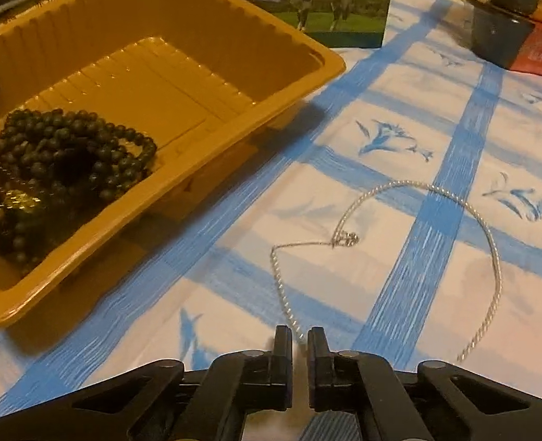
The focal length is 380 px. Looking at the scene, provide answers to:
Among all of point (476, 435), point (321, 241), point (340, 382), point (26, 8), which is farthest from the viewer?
point (26, 8)

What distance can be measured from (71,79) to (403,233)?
0.287m

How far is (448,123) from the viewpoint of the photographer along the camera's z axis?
0.313 m

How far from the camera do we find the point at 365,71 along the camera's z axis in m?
0.369

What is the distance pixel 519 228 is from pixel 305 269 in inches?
6.19

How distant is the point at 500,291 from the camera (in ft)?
0.637

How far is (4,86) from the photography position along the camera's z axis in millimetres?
242

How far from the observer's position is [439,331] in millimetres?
178

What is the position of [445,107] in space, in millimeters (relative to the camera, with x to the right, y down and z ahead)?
(163, -109, 331)

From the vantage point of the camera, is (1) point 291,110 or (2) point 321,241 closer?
(2) point 321,241

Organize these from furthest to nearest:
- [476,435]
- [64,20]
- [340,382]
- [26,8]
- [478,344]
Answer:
[26,8]
[64,20]
[478,344]
[340,382]
[476,435]

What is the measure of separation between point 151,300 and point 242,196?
0.087 meters

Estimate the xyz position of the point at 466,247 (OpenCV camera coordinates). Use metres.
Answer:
(0.120, 0.016, 0.217)

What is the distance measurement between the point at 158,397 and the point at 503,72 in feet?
1.709

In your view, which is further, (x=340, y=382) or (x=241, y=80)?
(x=241, y=80)

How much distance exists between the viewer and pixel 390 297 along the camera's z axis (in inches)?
7.58

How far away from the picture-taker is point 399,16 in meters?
0.511

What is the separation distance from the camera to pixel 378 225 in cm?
22.8

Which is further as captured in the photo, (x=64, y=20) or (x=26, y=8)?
(x=26, y=8)

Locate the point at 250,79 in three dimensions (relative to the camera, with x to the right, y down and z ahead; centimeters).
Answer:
(-1.8, -11.4, 30.2)

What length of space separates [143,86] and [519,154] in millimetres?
327

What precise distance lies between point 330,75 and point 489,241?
15.2 cm

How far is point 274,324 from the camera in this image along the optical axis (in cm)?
18.1
